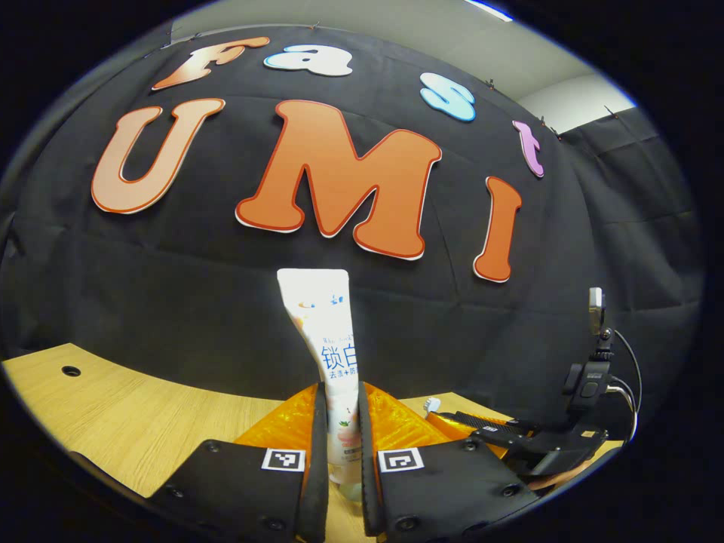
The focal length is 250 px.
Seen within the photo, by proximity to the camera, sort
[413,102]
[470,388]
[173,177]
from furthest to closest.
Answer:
[470,388]
[413,102]
[173,177]

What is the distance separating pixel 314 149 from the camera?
385mm

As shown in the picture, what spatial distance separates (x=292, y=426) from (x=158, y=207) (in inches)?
17.62

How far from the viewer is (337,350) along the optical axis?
0.113 metres

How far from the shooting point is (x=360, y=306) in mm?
467

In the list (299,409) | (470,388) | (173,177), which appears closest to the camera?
(299,409)

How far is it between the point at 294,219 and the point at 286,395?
41.1 centimetres

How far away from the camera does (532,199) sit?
2.023 ft

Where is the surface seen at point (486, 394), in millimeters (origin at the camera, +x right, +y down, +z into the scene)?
(434, 464, 643)

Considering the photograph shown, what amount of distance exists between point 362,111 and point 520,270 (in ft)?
2.109

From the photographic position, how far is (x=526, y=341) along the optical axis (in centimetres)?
66.7

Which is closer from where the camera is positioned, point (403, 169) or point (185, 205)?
point (185, 205)

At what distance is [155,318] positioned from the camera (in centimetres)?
32.4

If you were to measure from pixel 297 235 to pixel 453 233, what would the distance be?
34.0cm

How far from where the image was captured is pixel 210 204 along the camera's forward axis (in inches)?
13.29

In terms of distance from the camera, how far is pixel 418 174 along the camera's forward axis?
1.517ft

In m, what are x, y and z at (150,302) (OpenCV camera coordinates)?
(-0.392, 0.064, 0.318)

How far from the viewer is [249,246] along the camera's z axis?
1.228ft

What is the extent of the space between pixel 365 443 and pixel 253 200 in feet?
1.311

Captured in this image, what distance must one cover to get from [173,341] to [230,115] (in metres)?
0.516

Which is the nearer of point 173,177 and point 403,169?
point 173,177

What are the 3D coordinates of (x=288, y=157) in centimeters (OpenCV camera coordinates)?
(-12.6, -23.3, 37.1)
